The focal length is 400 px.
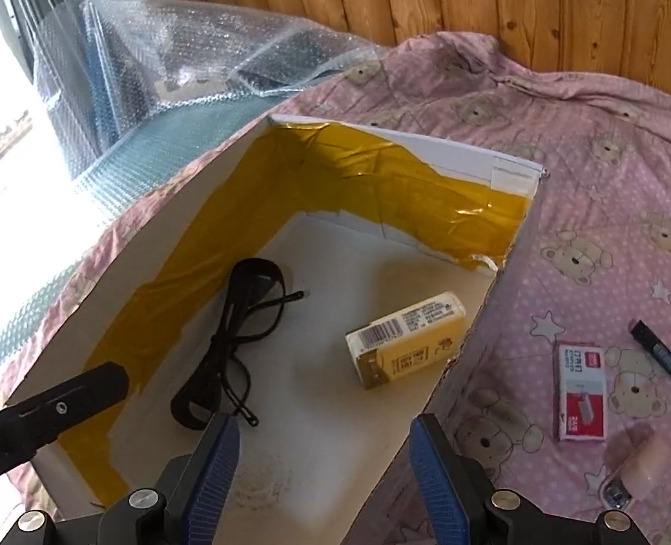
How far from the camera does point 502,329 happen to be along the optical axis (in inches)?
11.11

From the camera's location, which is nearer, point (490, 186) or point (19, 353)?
point (490, 186)

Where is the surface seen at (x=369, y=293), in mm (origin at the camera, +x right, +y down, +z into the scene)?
(28, 17, 325)

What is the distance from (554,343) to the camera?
0.266 meters

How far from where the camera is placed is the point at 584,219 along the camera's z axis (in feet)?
1.095

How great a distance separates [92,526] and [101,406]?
93 millimetres

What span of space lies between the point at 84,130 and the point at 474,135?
2.652ft

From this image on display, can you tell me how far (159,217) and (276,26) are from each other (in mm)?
542

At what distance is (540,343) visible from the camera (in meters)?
0.268

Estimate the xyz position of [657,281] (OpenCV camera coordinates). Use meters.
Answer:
(0.291, -0.002, 0.274)

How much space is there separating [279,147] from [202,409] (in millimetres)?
225

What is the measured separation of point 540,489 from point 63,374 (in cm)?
32.9

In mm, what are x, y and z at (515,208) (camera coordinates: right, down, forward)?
(120, -45, 246)

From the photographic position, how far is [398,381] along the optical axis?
27.1cm

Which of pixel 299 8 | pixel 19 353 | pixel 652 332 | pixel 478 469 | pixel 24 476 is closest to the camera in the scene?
pixel 478 469

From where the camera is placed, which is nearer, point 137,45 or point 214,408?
point 214,408

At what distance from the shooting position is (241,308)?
0.310 metres

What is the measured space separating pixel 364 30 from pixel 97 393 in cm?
68.7

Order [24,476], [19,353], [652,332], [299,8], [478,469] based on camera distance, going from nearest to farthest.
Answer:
[478,469] < [652,332] < [24,476] < [19,353] < [299,8]

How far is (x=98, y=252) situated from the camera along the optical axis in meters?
0.435

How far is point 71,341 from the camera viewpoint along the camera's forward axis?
0.224 m

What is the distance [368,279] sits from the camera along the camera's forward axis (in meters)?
0.334

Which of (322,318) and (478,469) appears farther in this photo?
(322,318)
